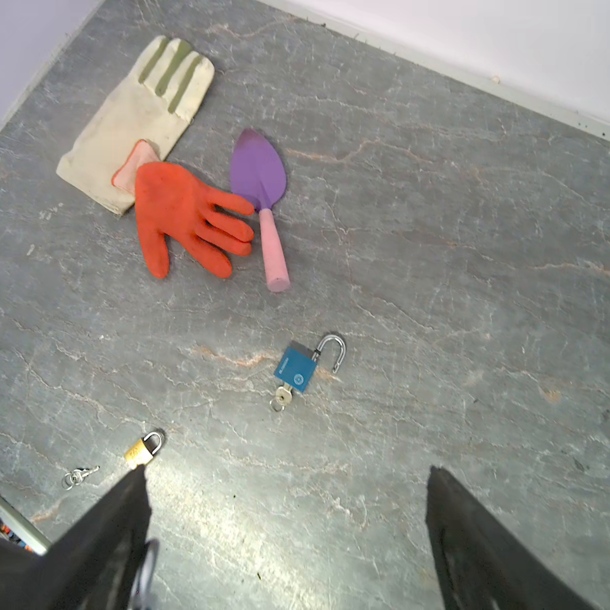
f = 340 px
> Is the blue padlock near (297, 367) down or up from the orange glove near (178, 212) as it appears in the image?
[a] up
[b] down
[b] down
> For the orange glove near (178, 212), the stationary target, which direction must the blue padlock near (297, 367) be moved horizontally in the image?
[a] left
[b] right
[a] left
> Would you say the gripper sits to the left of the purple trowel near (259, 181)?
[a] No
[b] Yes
[a] No
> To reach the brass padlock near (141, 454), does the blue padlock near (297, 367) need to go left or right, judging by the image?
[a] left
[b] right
[a] left
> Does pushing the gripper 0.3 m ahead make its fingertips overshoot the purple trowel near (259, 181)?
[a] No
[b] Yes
[a] No
